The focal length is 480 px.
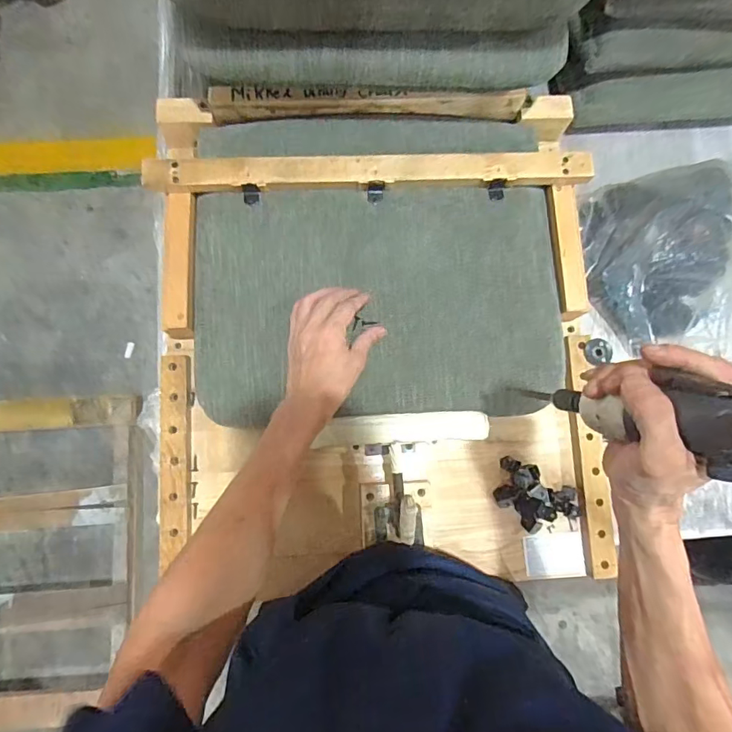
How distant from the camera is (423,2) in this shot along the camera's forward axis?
1.473 feet

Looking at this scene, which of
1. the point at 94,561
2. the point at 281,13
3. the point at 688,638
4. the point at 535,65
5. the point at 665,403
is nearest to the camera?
the point at 665,403

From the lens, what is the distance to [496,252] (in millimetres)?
585

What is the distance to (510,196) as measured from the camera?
60.7 cm

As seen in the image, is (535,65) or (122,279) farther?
(122,279)

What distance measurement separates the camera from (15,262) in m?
1.37

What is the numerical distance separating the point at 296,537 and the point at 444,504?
0.613 ft

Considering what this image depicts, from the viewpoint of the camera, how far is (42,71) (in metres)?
1.40

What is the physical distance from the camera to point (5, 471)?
1.30 meters

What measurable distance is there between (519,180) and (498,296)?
14.7 cm

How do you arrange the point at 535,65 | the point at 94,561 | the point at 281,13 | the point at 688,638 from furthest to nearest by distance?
the point at 94,561
the point at 535,65
the point at 281,13
the point at 688,638

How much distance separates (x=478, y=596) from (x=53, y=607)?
1256mm

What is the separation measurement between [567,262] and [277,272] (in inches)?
13.89

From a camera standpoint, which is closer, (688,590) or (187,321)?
(688,590)

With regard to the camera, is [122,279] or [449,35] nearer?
[449,35]

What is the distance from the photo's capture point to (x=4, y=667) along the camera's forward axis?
121.5 cm

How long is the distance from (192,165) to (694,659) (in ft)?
2.13

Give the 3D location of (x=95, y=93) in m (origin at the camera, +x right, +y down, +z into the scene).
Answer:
(-0.788, -0.791, 1.392)

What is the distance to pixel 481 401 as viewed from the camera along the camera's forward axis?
21.73 inches

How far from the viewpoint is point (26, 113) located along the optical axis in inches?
55.39

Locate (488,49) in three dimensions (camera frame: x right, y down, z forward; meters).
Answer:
(0.132, -0.340, 0.514)

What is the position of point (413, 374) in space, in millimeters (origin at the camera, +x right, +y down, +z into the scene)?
(54, 10, 549)

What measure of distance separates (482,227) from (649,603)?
1.399 ft
